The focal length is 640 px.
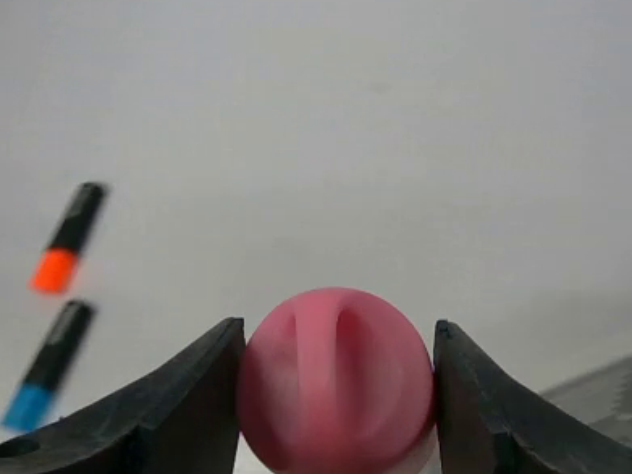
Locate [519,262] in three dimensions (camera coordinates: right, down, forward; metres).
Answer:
(0.141, 0.018, 0.430)

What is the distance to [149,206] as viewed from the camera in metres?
0.55

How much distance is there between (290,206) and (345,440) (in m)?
0.40

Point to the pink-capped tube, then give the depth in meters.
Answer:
[335,387], 0.115 meters

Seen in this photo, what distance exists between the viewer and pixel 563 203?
44.5 centimetres

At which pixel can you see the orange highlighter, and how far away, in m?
(71, 237), 0.542 m

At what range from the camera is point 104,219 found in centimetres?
56.1

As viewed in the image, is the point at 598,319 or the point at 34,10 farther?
the point at 34,10

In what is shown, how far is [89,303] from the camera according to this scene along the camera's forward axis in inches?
20.32

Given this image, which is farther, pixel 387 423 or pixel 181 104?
pixel 181 104

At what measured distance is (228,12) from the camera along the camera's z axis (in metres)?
0.67

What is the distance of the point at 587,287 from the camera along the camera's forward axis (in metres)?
0.41

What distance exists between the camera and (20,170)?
2.050ft

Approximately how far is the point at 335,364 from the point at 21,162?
1.951 ft

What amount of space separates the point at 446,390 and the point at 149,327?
0.40m

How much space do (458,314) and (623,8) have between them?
12.36 inches

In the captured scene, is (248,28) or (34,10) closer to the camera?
(248,28)

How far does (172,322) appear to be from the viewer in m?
0.48

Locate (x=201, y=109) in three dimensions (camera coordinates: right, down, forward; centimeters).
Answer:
(-10.6, -11.8, 60.1)
